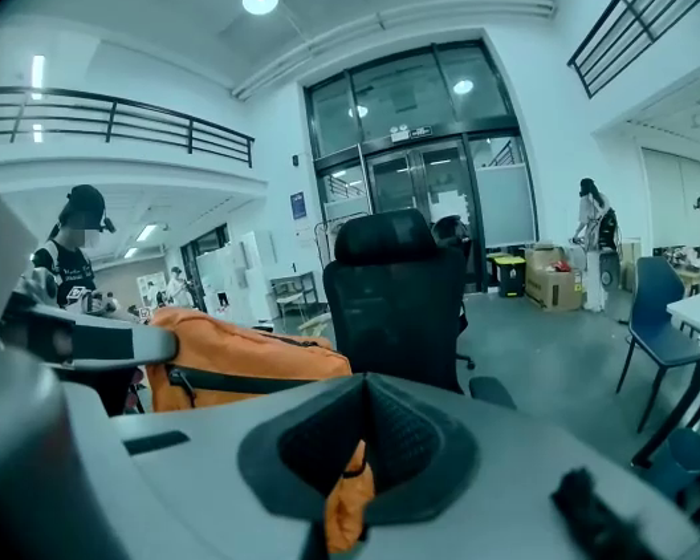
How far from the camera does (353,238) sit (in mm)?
691

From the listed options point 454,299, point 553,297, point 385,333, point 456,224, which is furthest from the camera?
point 553,297

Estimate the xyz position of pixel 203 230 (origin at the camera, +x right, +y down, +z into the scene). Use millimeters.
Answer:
(-3900, -1291, 4675)

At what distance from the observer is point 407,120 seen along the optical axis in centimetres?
275.4

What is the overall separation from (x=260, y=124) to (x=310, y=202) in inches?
86.31

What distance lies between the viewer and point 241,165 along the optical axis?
132.51 inches

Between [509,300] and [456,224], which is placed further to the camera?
[509,300]

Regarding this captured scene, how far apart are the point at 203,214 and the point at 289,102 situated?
131.01 inches

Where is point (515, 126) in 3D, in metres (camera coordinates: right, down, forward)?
(2.498, -2.393, 2.031)

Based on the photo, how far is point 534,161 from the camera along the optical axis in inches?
74.86

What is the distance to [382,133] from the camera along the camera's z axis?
296.2 cm

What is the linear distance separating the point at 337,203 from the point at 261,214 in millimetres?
1570

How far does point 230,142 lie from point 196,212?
199.1 cm

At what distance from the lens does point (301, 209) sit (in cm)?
345.3

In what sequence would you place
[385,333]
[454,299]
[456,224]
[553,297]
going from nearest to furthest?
[454,299], [385,333], [456,224], [553,297]

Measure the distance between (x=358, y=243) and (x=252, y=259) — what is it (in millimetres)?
3479

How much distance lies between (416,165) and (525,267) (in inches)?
89.26

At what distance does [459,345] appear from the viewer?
165.8 centimetres

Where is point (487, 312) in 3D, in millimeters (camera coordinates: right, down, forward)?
(1687, 411, 2143)

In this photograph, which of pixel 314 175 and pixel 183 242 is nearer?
pixel 314 175

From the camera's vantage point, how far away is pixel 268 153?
344.4 centimetres

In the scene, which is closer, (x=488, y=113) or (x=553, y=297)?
(x=553, y=297)

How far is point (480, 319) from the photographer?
2.036 meters
